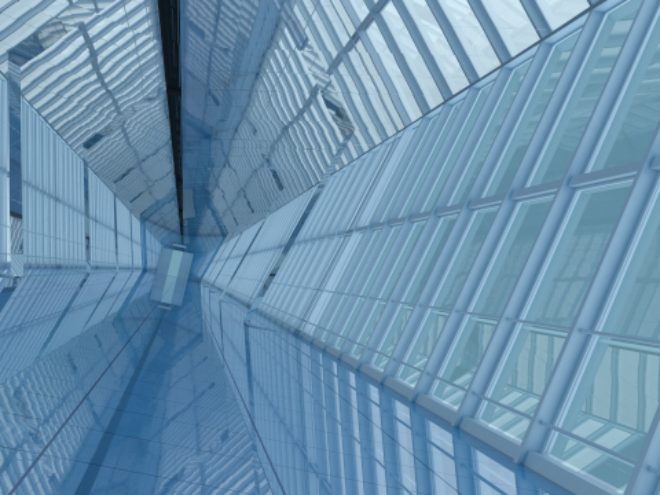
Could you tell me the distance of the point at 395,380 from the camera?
14.1m

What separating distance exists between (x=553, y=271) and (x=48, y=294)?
1109 cm

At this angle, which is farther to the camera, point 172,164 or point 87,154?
point 87,154

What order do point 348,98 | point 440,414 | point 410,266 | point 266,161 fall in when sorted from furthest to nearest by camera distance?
point 266,161
point 348,98
point 410,266
point 440,414

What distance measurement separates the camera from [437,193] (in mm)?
29539

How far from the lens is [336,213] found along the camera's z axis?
2524 cm

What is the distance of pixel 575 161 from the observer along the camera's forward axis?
10883mm

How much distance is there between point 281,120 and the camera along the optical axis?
78.1 ft

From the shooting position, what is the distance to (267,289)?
25191 millimetres

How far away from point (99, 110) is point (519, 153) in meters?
10.1

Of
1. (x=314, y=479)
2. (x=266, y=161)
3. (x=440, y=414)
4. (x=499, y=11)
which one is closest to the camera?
(x=314, y=479)

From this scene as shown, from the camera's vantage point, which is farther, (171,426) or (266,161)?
(266,161)

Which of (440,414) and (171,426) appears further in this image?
(440,414)

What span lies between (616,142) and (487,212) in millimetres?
4977

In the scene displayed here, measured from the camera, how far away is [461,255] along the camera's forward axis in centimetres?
2594

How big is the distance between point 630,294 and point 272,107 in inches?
421

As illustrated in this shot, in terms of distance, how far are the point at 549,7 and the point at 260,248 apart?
31616mm

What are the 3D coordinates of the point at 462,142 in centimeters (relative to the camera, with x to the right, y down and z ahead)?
(342, -264, 3056)

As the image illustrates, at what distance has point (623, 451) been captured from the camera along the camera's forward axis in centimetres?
2827

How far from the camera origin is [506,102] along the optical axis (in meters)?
30.1

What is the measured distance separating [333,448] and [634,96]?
992 inches

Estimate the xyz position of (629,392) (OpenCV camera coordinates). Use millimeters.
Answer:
(6749, 3119, 27999)

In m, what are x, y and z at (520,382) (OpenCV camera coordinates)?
(3.80, 2.56, 24.78)
